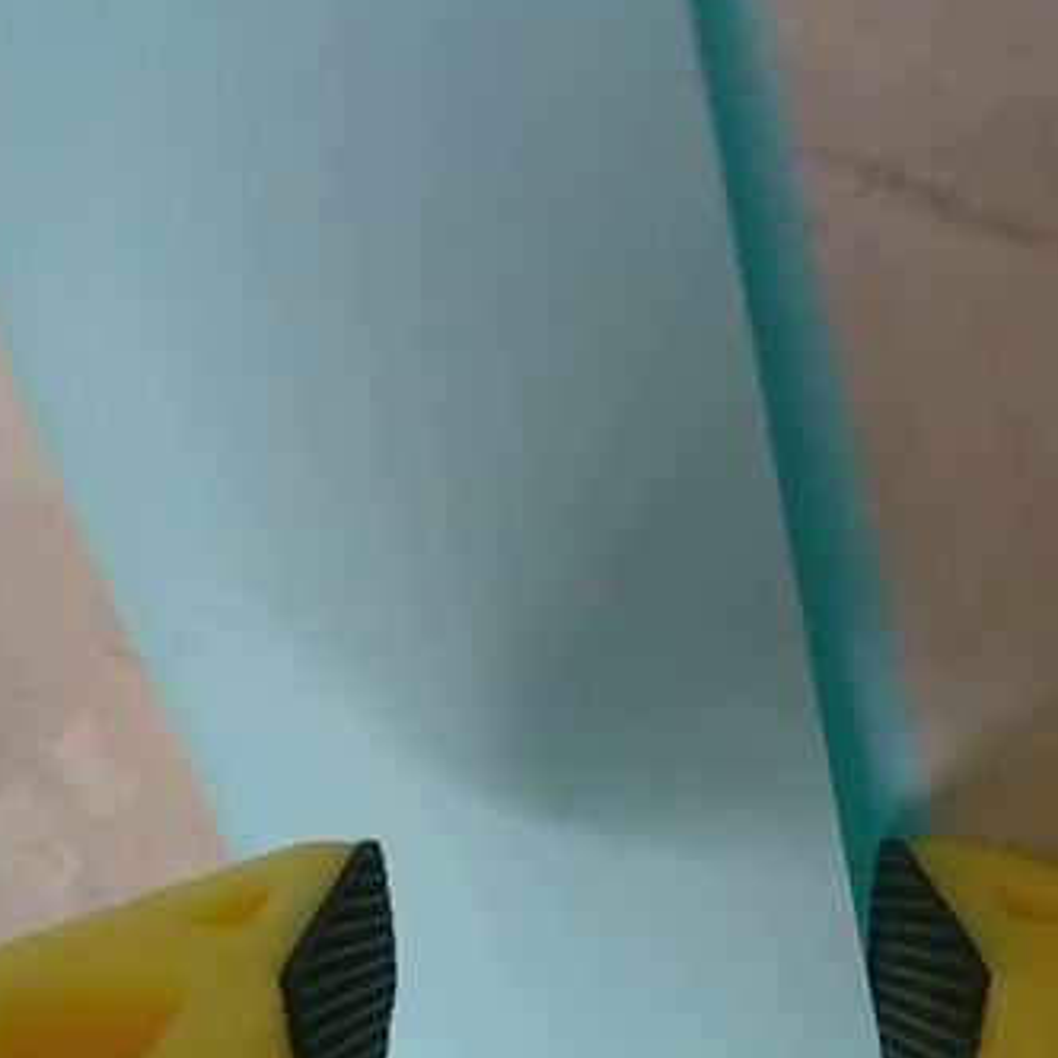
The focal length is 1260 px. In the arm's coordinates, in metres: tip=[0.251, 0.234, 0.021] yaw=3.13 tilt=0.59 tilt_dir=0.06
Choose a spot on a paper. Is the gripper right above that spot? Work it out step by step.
Paper: at (406, 301)
Going straight down, the gripper lands at: (709, 806)
Offset right in the image ≈ -0.026 m
Offset up in the image ≈ 0.039 m
Image right, in the arm's axes = (cos(yaw), sin(yaw)) = (cos(3.13), sin(3.13)) = (-1.000, 0.012)
Image up, in the arm's axes = (-sin(yaw), cos(yaw)) = (-0.012, -1.000)
Move = offset right · image right + offset up · image up = -0.026 · (-1.000, 0.012) + 0.039 · (-0.012, -1.000) = (0.026, -0.039) m
Goal = tip + move = (0.251, 0.234) + (0.026, -0.039) = (0.277, 0.195) m
Distance to move = √(0.026² + (-0.039)²) = 0.047 m
Lined up (within 0.02 m)? 0.047 ≥ 0.02, so no
